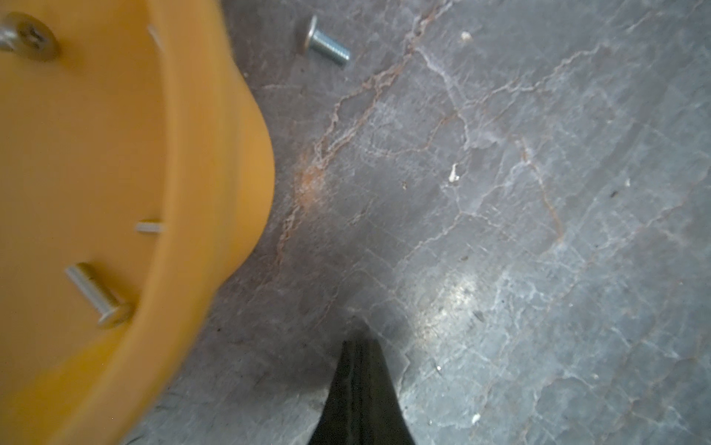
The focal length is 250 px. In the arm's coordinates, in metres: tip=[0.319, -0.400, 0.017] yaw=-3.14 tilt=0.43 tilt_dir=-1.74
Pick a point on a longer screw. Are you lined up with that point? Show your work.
Longer screw: at (317, 40)
Where the gripper would land: (357, 355)
Offset right in the picture ~ -0.015 m
Offset up in the picture ~ 0.108 m
Picture right, in the arm's axes = (cos(yaw), sin(yaw)) = (cos(-3.14), sin(-3.14)) = (-1.000, -0.002)
Picture up, in the arm's axes = (-sin(yaw), cos(yaw)) = (0.002, -1.000)
Move = offset right * picture right + offset up * picture up = -0.015 * (-1.000, -0.002) + 0.108 * (0.002, -1.000) = (0.015, -0.108) m
Goal = tip + move = (0.319, -0.400) + (0.015, -0.108) = (0.334, -0.508) m
Distance to move = sqrt(0.015**2 + (-0.108)**2) = 0.109 m
Lined up (within 0.02 m)? 0.109 >= 0.02, so no
